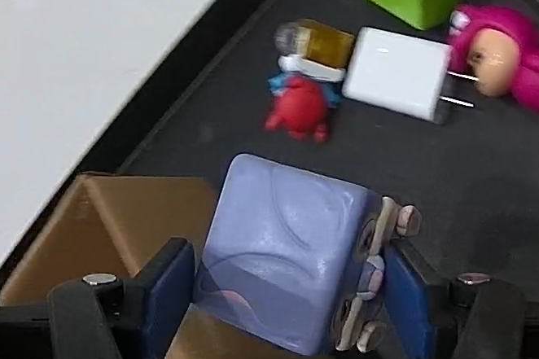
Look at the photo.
> With scissors working down from the picture's top, which of the lavender cube-shaped block toy or the magenta-suited doll do they reach first? Return JSON.
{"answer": "the magenta-suited doll"}
> If this photo were mirrored by mistake, on which side of the lavender cube-shaped block toy would the magenta-suited doll appear, right or left? Return JSON.
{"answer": "left"}
> Bucketing x into two bins where bin 0 is the right half, which does the magenta-suited doll fall in, column 1 or column 0? Return JSON.
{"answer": "column 0"}
> Were both items moved onto the same ray from the camera without changing their distances, which would be the occluder, the lavender cube-shaped block toy or the magenta-suited doll? Return JSON.
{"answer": "the lavender cube-shaped block toy"}
